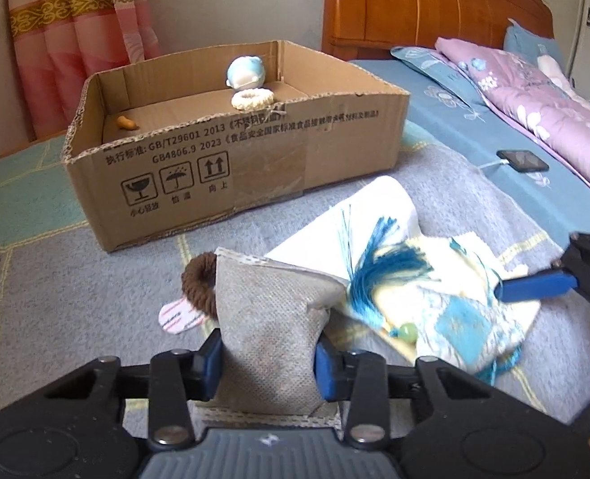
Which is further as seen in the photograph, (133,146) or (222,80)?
(222,80)

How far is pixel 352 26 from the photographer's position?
0.969m

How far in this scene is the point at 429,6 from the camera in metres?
1.019

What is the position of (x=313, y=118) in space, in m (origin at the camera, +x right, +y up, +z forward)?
(0.013, 0.082, 0.217)

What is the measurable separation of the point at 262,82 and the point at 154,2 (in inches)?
32.38

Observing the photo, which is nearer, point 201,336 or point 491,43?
point 201,336

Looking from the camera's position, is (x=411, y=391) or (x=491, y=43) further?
(x=491, y=43)

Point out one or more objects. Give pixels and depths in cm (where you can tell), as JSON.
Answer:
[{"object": "cream knitted ring", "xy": [253, 99]}, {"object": "phone", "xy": [522, 161], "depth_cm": 61.5}, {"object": "white cloth", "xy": [372, 212], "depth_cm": 20.8}, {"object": "blue-white plush", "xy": [244, 71], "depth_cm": 36.3}, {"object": "open cardboard box", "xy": [228, 167], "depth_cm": 21.2}, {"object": "brown hair tie", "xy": [199, 279]}]

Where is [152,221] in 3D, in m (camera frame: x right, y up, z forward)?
(-0.094, 0.013, 0.209)

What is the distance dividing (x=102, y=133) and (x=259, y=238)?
23.8 cm

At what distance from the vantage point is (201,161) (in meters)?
0.198

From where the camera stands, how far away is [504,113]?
2.599ft

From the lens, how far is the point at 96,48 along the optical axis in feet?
1.749

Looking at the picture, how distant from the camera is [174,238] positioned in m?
0.223

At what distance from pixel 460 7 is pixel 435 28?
21.5 cm

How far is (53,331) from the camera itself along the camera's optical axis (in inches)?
6.28

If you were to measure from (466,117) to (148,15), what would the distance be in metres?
0.876

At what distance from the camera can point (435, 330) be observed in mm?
140
